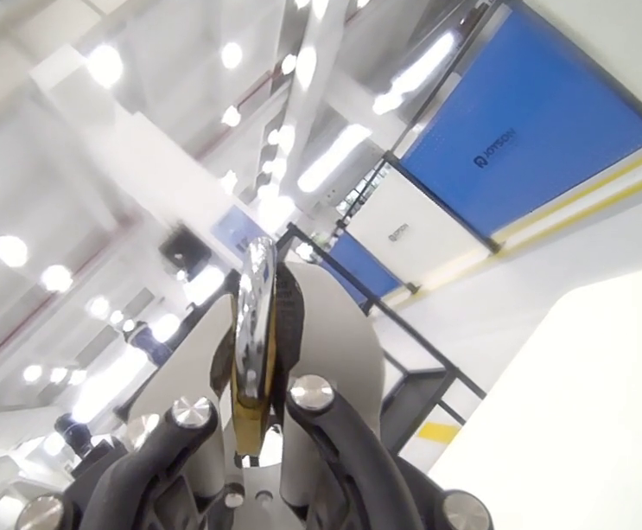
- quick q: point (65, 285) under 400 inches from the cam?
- Yes.
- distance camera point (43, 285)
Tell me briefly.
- The z-distance from the camera to point (43, 285) is 480 centimetres.
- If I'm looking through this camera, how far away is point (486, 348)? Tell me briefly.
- The range from the camera to point (486, 348) is 243 centimetres.
